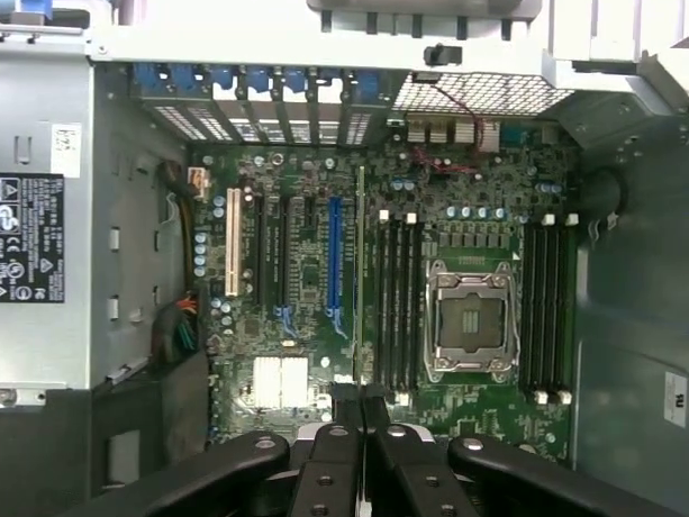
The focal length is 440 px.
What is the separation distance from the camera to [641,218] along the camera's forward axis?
301 millimetres

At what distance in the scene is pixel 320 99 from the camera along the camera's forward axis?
26.1cm

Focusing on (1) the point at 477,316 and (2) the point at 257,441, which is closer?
(2) the point at 257,441

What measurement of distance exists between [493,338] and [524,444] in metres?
0.096

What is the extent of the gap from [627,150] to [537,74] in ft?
0.438

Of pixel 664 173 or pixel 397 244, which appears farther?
pixel 397 244

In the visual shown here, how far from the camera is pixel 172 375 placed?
0.270 meters

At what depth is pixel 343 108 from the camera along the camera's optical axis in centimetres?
26.7

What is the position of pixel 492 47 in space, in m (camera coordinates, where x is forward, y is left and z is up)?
(0.220, -0.074, 0.105)

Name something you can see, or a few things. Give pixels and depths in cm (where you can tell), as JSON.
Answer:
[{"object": "black label", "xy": [20, 238], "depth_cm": 21.5}, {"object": "case wall", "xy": [633, 324], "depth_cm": 30.8}, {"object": "power supply", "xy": [48, 335], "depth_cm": 21.7}, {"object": "ram", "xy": [360, 278]}, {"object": "small white sticker", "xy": [65, 148], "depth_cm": 21.6}]

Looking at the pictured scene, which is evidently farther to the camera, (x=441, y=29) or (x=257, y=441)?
(x=441, y=29)

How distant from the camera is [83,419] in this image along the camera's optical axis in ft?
0.709

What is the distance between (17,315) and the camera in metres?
0.216

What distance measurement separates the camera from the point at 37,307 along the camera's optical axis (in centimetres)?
21.6

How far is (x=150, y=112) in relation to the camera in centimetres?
27.8

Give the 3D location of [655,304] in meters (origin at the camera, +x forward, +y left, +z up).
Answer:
(0.285, -0.201, -0.029)

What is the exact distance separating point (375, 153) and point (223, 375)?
8.83 inches

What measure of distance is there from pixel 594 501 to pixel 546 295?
0.321 meters
